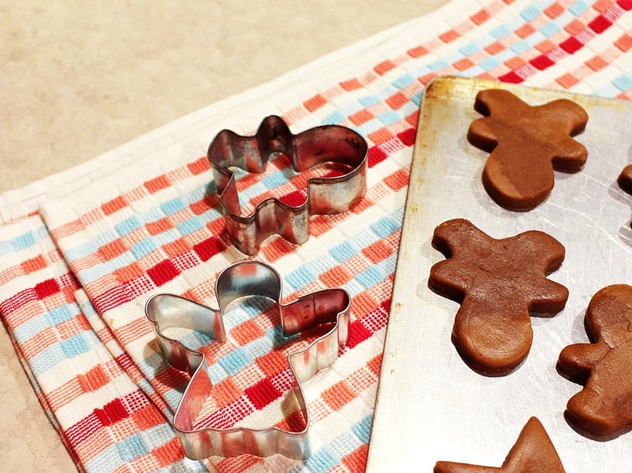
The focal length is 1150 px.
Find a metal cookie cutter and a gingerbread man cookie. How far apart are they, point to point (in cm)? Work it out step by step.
Metal cookie cutter: pixel (216, 330), depth ≈ 46.1 cm
Gingerbread man cookie: pixel (631, 372), depth ≈ 44.3 cm
Offset in the image plane ≈ 16.2 cm
Depth offset = 46.1 − 44.3 = 1.8 cm
Distance = √(offset in the image plane² + depth offset²) = √(16.2² + 1.8²) = 16.3 cm
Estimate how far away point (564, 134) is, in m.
0.52
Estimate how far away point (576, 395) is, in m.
0.44
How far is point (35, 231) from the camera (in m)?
0.51
